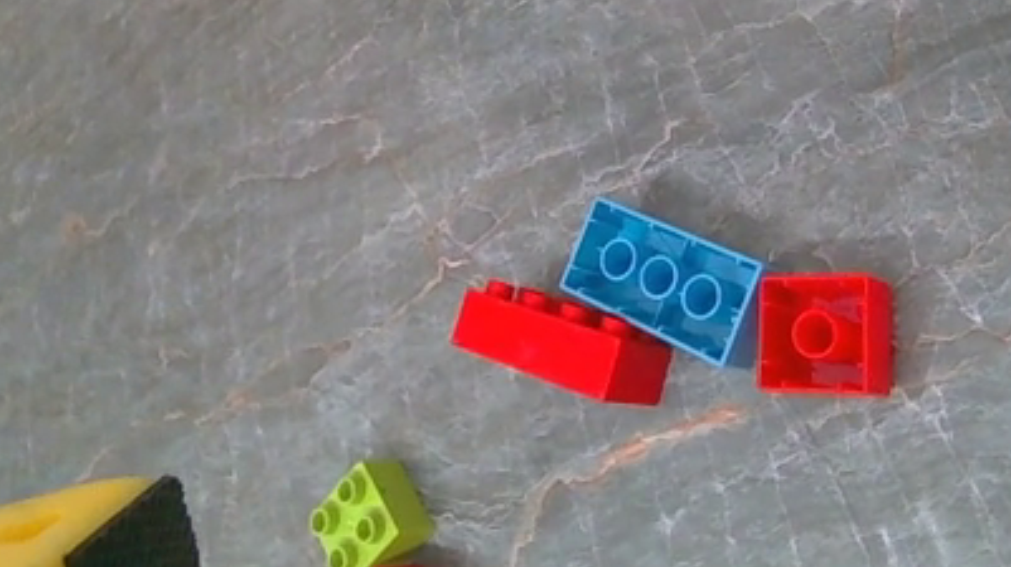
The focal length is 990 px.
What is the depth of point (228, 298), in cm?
43.8
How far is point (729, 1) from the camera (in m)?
0.34
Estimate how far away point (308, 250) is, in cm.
41.8
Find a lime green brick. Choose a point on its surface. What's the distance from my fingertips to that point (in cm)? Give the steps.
Where the fingertips would meet: pixel (639, 523), depth ≈ 9.3 cm
Lime green brick: pixel (369, 520), depth ≈ 33.2 cm
Forward = object depth - fingertip depth = 33.2 - 9.3 = 23.9 cm
Right of the fingertips ≈ -9.0 cm
Down from the fingertips ≈ 8.9 cm
Total distance = √(forward² + right² + down²) = √(23.9² + (-9.0)² + 8.9²) = 27.0 cm
